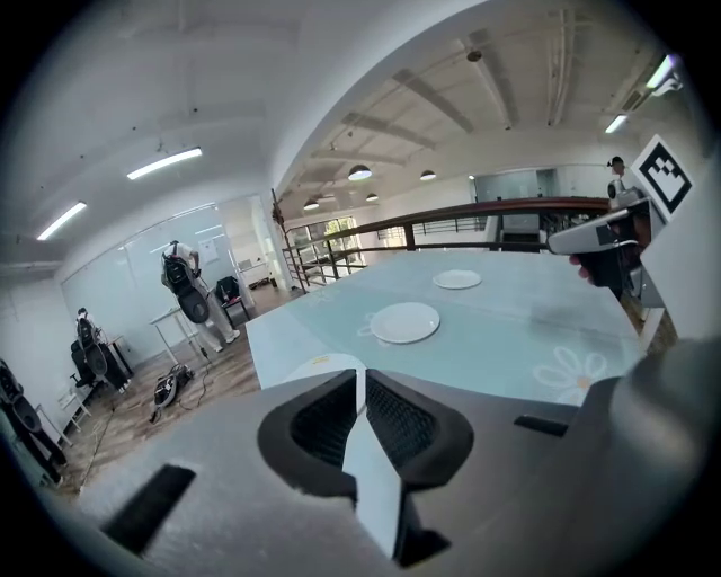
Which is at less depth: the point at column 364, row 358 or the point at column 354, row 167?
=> The point at column 364, row 358
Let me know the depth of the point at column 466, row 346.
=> About 257 mm
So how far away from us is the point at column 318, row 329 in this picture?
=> About 436 mm
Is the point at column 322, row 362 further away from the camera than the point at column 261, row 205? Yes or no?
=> No
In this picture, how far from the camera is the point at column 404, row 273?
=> About 695 mm
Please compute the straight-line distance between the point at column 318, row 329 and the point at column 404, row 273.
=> About 430 mm
